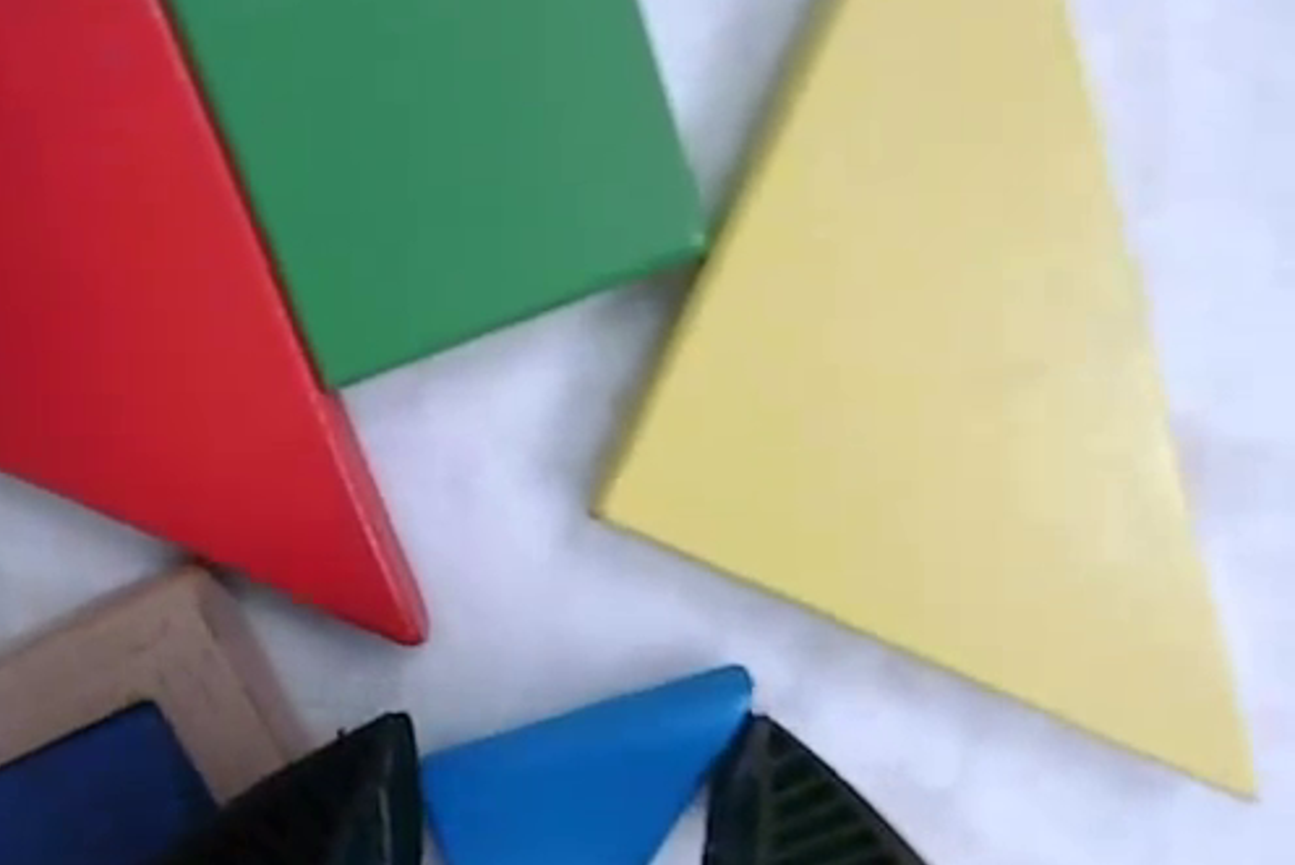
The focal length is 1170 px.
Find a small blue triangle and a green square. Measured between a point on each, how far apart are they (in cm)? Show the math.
Small blue triangle: at (552, 850), depth ≈ 10.6 cm
Green square: at (421, 147), depth ≈ 8.8 cm
Gap in the image plane ≈ 5.8 cm
Depth gap = 10.6 - 8.8 = 1.8 cm
Straight-line distance = sqrt(gap in the image plane^2 + depth gap^2) = sqrt(5.8^2 + 1.8^2) = 6.1 cm
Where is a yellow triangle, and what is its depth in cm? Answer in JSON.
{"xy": [956, 380], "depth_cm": 9.2}
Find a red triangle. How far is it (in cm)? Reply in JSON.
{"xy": [19, 278], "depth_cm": 9.1}
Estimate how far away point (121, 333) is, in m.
0.092
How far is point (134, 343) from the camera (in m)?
0.092
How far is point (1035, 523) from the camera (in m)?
0.096
